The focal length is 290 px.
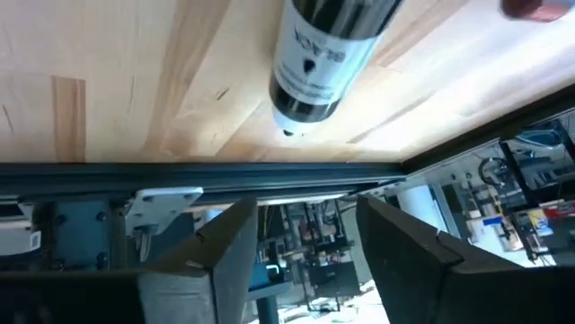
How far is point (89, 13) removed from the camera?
97mm

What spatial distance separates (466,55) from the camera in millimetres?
175

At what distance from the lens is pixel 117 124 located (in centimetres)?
16.2

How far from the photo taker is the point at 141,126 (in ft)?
0.557

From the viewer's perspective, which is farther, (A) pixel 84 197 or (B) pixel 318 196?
(B) pixel 318 196

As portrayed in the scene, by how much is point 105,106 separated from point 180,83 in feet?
0.133

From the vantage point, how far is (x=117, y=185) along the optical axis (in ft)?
0.672

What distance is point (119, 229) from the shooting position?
19.9 centimetres

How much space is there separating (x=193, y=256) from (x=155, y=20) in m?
0.087

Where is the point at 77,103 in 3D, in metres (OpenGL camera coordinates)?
(-0.099, 0.027, -0.138)

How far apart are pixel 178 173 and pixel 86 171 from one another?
61mm

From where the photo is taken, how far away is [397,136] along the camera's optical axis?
0.959 ft

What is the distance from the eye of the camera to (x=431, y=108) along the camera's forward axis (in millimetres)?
243

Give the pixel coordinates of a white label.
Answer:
[325,54]

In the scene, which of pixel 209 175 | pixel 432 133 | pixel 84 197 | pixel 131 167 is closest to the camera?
pixel 84 197

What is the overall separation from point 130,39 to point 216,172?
150mm

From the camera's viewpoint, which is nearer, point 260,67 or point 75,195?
point 260,67

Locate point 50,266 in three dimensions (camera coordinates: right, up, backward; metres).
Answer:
(-0.146, -0.066, -0.179)
